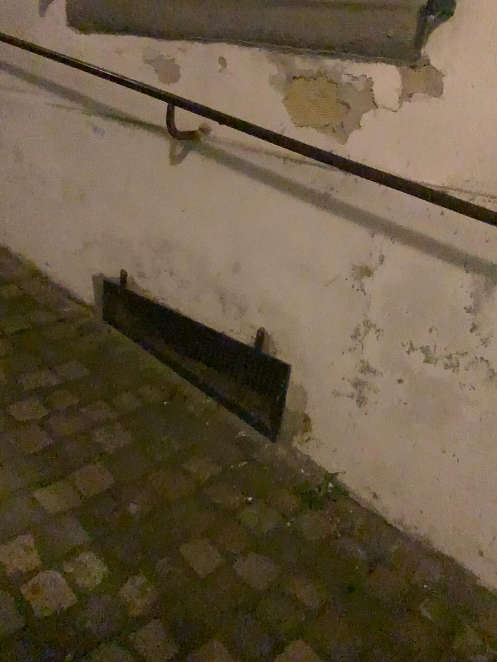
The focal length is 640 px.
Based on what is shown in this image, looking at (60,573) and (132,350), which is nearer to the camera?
(60,573)

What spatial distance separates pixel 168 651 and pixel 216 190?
1090 millimetres

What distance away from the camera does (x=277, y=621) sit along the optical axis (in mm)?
1290

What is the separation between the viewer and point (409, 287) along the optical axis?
1397 millimetres

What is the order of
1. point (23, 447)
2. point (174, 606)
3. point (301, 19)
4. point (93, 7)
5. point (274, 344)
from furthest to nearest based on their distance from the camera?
point (93, 7), point (274, 344), point (23, 447), point (301, 19), point (174, 606)

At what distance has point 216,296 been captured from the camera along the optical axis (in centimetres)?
179

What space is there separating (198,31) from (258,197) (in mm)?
442

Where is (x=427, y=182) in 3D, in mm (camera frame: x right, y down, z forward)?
(371, -309, 1320)

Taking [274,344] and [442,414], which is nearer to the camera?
[442,414]

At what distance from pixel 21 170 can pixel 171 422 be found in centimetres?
114

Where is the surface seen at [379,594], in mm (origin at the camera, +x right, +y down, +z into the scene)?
(287, 578, 1400)

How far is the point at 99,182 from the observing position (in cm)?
201

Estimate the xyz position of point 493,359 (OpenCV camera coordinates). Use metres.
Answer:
(0.50, 0.06, 1.31)

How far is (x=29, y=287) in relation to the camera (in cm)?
229

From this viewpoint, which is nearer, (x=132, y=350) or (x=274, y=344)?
(x=274, y=344)

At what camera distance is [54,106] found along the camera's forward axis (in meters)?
2.08

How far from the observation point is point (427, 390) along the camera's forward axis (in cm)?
143

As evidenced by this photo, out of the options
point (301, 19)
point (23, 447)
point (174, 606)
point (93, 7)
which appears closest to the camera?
point (174, 606)

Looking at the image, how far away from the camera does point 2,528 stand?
53.6 inches

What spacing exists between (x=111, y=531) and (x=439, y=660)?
732 mm

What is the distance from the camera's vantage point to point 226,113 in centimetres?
162

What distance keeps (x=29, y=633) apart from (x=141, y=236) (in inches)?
44.9

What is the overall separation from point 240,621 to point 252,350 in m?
0.73
